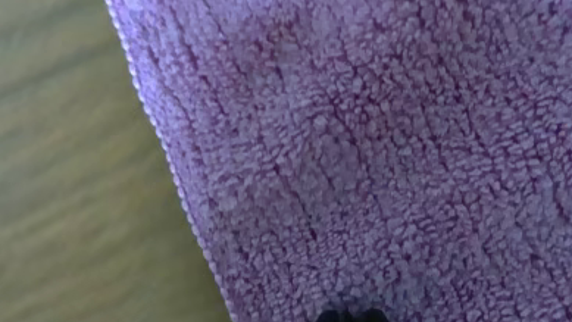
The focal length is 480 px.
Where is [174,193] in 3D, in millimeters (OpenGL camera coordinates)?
(-24, -7, -109)

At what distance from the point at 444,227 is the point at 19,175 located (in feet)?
0.33

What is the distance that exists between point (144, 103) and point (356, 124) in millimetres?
48

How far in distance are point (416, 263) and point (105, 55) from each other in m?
0.08

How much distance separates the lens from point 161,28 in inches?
4.26

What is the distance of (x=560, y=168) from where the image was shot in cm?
8.4

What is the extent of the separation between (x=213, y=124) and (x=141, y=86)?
0.78 inches

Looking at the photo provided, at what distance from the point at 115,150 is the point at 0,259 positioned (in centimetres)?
4.2

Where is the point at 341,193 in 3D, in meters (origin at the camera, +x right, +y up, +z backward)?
(0.011, -0.006, -0.095)

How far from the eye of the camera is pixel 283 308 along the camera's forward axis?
0.323 feet

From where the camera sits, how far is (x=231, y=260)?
102mm

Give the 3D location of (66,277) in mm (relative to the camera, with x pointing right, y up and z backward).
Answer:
(-51, -27, -119)

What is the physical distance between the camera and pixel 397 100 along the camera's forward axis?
0.09 m

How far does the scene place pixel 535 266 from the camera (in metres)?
0.08

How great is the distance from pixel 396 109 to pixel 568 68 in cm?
3.3

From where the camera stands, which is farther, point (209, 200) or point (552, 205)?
point (209, 200)

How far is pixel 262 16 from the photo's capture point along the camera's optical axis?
101 millimetres

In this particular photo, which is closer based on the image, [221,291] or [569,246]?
[569,246]

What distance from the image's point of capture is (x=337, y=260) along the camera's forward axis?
9.5 centimetres

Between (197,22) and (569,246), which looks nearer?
(569,246)

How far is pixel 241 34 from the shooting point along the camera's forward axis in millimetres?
102
